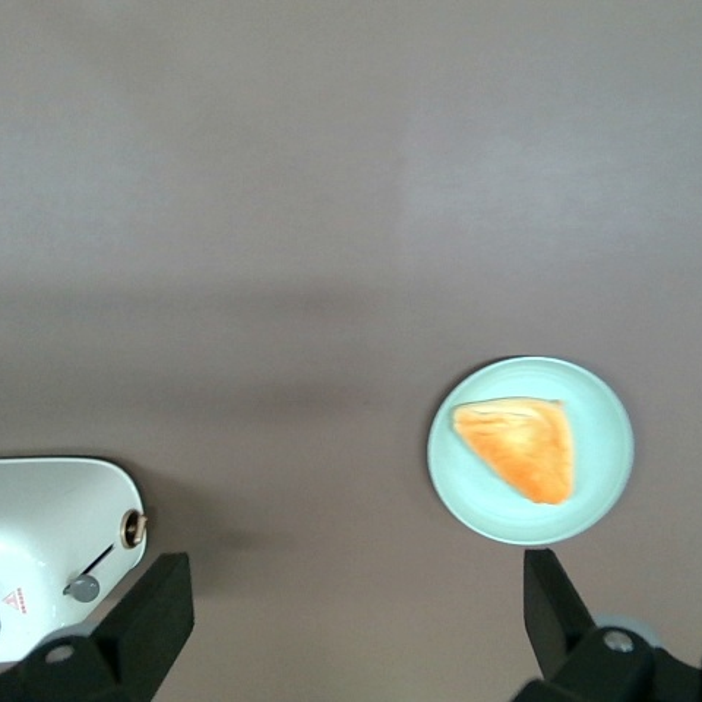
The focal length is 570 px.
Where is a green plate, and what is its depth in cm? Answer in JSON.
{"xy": [474, 493], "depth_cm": 58.2}
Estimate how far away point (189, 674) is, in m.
0.656
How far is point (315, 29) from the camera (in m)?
0.510
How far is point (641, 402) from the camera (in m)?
0.565
